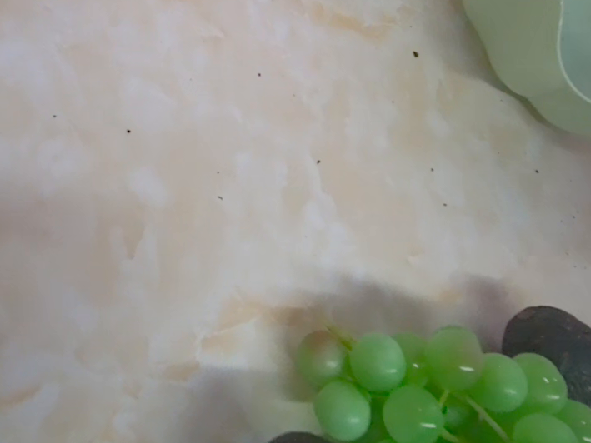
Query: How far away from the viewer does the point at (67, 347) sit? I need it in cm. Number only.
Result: 17.3
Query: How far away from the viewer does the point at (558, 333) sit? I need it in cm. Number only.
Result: 26.8
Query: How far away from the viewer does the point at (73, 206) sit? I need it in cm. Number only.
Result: 18.4
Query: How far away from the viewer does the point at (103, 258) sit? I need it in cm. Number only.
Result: 18.7
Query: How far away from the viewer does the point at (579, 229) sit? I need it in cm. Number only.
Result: 37.1
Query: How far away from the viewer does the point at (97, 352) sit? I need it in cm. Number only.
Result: 17.9
